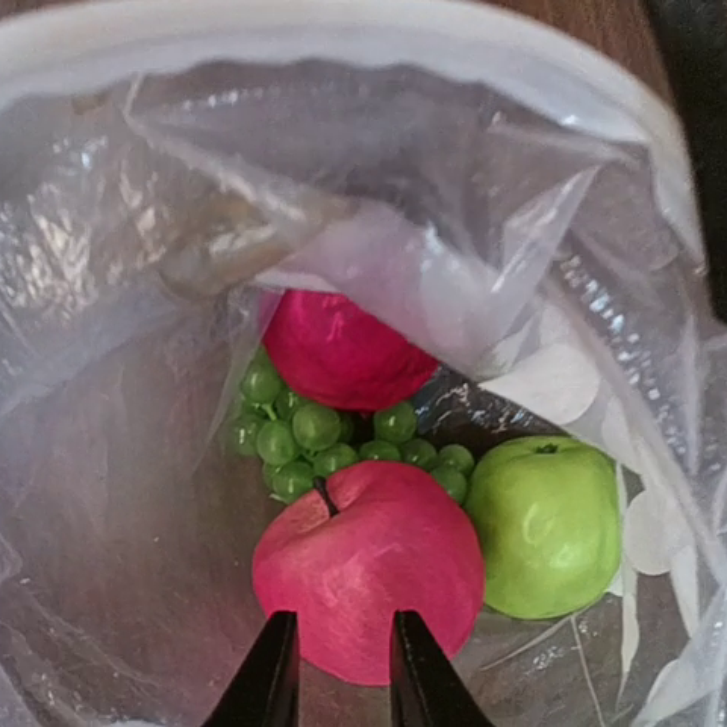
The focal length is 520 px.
(1) If this photo were flipped vertically, top to bottom, would the red apple at x=336, y=355 be on the left or right side of the green apple at x=542, y=499?
Solution: Left.
(2) From the camera's view, which of the two is not the leftmost: the red apple at x=336, y=355 or the green apple at x=542, y=499?
Solution: The green apple.
